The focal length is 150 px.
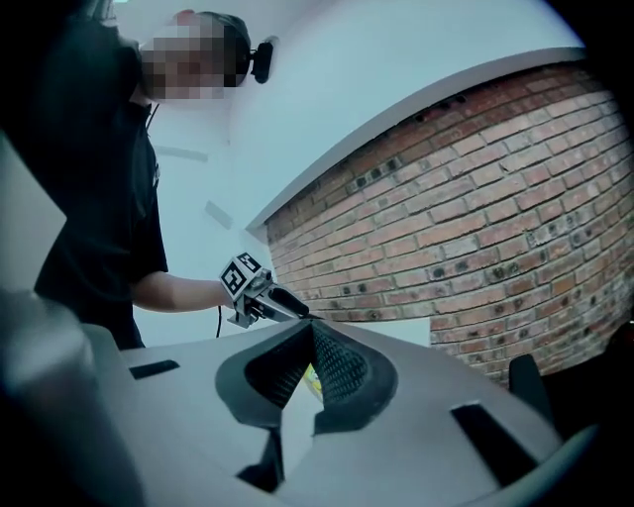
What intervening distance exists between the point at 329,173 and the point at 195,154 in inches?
44.55

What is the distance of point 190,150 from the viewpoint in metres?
0.855

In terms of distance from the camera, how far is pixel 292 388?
7.8cm

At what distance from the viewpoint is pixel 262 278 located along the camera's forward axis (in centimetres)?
31.8

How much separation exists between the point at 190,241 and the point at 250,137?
81.2 cm

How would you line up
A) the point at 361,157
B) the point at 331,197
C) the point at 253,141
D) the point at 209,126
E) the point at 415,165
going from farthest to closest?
the point at 209,126 > the point at 253,141 > the point at 331,197 > the point at 361,157 > the point at 415,165

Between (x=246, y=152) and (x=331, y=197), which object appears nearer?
(x=331, y=197)

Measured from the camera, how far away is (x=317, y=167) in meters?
0.574

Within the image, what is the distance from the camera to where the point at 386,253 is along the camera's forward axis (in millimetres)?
526

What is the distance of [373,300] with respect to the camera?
1.854 ft

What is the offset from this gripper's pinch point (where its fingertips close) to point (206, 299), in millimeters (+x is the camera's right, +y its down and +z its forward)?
(-235, 56, 169)

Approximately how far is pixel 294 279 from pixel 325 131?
2.493 feet

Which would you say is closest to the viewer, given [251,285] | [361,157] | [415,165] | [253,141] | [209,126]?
[251,285]

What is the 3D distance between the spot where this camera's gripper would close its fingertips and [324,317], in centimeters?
70.4

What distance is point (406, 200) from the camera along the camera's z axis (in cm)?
46.5

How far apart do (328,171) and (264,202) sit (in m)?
0.366

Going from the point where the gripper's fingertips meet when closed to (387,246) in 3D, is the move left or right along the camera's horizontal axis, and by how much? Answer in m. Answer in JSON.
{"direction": "right", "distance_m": 0.268}

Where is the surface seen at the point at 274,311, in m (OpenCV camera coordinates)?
(-0.086, 0.126, 0.288)

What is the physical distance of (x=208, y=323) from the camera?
713 millimetres

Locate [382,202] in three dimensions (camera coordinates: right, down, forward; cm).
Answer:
(24.7, -17.8, 52.1)

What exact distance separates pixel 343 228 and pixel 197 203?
995mm

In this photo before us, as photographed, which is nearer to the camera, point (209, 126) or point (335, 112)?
point (335, 112)

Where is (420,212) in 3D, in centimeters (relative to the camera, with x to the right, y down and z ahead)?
(34.9, -12.7, 43.9)

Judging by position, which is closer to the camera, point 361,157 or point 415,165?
point 415,165

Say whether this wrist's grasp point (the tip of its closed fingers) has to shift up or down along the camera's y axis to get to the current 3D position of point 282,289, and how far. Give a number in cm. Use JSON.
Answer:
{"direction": "down", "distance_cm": 4.5}

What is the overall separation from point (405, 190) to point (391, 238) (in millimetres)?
178

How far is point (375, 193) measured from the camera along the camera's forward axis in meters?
0.535
